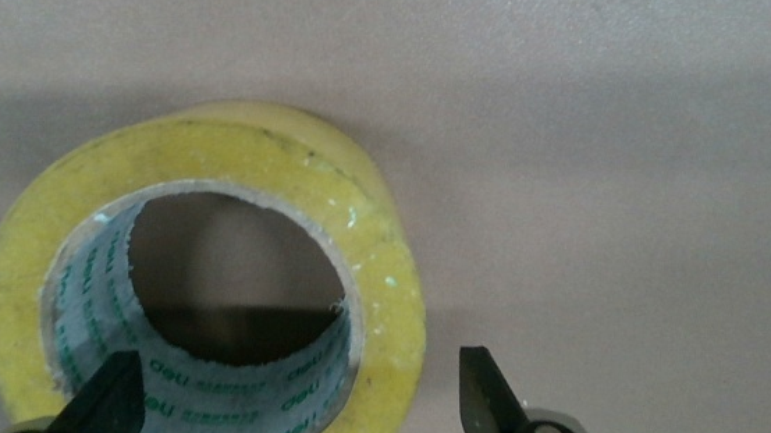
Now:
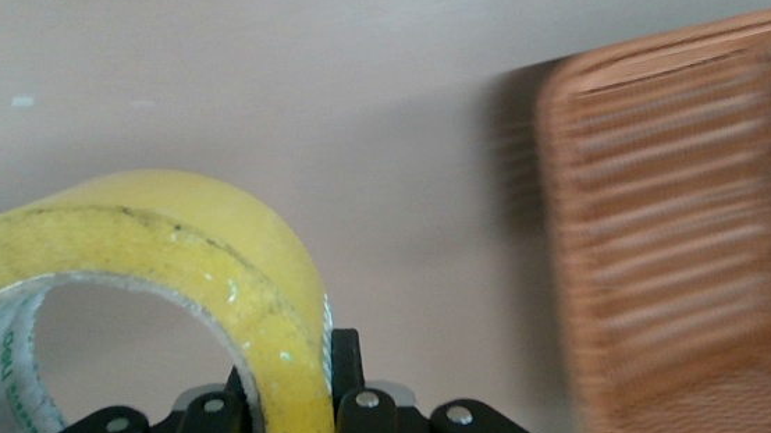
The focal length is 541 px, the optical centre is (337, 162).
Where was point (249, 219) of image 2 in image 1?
moved
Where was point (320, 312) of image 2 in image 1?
moved
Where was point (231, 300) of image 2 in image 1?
moved
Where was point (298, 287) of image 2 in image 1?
moved
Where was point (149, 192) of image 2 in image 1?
moved
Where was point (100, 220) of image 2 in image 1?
moved
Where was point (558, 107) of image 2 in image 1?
out of view
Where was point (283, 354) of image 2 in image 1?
moved
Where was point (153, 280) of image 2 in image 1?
moved
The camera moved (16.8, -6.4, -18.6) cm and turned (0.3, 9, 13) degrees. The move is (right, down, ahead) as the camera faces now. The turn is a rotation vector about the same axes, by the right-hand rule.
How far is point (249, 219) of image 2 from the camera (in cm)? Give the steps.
Match in image 1: it moved, so can't triangulate
Depth by eye: about 13.4 cm
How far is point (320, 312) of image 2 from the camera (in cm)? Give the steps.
Match in image 1: it moved, so can't triangulate
Depth by eye: about 13.5 cm
